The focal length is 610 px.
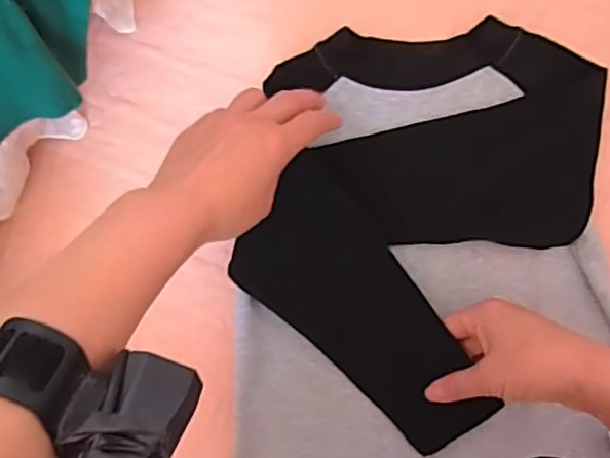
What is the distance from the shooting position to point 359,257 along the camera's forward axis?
0.468m

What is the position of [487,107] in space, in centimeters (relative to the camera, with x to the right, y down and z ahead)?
(14.1, -9.4, 49.0)

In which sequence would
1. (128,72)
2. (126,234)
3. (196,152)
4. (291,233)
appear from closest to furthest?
(126,234), (196,152), (291,233), (128,72)

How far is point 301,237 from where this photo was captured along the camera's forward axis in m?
0.467

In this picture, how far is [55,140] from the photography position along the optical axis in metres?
0.510

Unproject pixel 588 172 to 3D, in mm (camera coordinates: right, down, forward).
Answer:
(214, -42, 478)

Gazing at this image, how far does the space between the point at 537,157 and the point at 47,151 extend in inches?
15.51

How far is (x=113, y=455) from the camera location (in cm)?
23.1

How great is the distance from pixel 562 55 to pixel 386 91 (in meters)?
0.134

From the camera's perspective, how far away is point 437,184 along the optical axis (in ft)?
1.578

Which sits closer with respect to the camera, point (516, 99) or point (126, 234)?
point (126, 234)

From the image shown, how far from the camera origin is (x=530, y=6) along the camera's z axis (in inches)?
19.42

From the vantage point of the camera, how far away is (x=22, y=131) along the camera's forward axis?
18.26 inches

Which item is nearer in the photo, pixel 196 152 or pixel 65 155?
pixel 196 152

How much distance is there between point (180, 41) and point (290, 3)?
0.096 m

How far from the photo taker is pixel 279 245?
46.6 centimetres

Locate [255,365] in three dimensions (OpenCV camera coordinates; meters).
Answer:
(-0.039, 0.107, 0.472)

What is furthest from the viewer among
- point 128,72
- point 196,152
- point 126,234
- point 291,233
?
point 128,72

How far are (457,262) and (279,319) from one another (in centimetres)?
14.6

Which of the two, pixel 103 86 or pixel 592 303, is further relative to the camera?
pixel 103 86

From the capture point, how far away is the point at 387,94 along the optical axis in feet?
1.632

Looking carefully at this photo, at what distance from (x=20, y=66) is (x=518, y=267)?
38.2 cm

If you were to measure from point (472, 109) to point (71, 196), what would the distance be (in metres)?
0.331
